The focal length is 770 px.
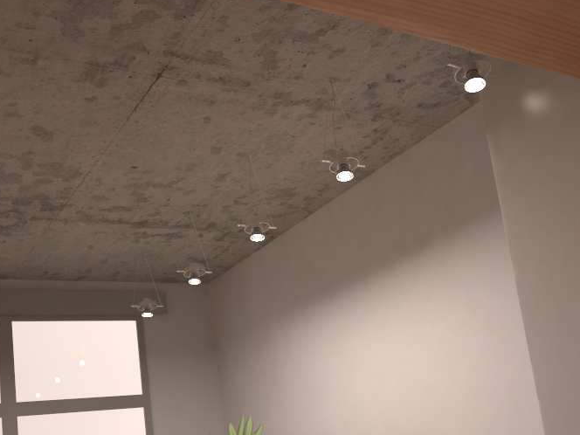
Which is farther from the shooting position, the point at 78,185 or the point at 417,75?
the point at 78,185

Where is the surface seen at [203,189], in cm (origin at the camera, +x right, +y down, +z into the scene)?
(-50, -16, 458)

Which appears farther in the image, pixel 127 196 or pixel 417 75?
pixel 127 196

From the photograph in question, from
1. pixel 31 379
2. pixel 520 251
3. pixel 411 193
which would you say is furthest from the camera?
pixel 31 379

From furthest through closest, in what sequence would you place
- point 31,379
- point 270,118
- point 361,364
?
point 31,379, point 361,364, point 270,118

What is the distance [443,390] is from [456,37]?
2.32m

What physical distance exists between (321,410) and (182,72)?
254cm

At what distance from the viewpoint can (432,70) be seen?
3572 mm

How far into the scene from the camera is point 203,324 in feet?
21.0

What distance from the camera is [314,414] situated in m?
5.03

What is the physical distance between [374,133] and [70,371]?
306 centimetres

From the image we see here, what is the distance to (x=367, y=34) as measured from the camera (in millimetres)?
3238

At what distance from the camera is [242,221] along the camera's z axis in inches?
204

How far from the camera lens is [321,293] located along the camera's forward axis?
5057 millimetres

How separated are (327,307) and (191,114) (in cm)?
179

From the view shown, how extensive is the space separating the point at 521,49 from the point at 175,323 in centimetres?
454

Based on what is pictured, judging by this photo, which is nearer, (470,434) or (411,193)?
(470,434)

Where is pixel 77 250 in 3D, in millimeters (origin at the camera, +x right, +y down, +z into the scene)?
(-1434, 229, 5341)

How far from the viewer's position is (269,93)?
361 cm

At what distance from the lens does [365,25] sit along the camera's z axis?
3.18m

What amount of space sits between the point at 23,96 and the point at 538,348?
233 cm

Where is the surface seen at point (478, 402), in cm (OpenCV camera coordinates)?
(94, 92, 375)

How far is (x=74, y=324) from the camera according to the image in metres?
5.88
